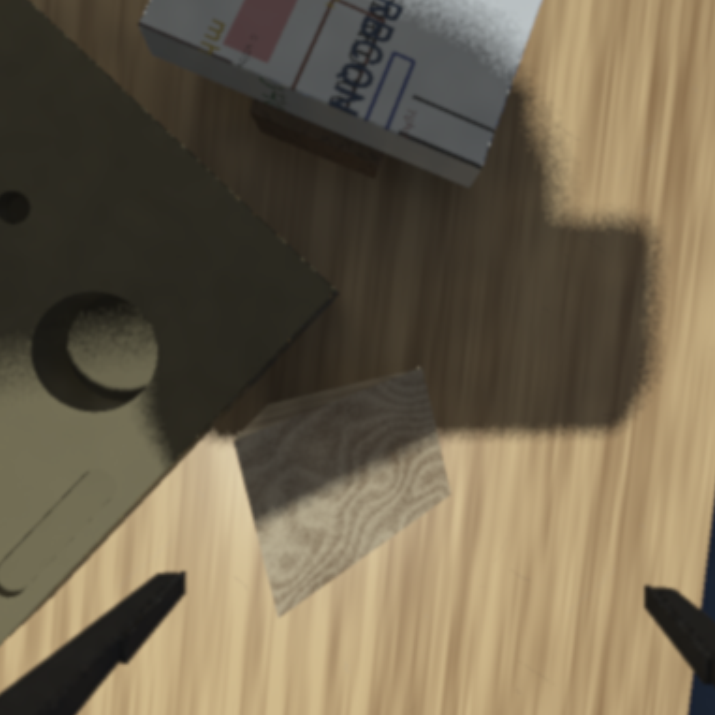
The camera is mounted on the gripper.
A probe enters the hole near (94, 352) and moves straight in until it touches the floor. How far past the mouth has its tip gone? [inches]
0.9

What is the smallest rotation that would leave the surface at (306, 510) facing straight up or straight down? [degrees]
44

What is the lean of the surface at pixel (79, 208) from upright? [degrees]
90

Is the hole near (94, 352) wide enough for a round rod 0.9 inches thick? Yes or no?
yes

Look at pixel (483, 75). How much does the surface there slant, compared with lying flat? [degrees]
12

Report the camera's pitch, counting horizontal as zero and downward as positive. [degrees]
85

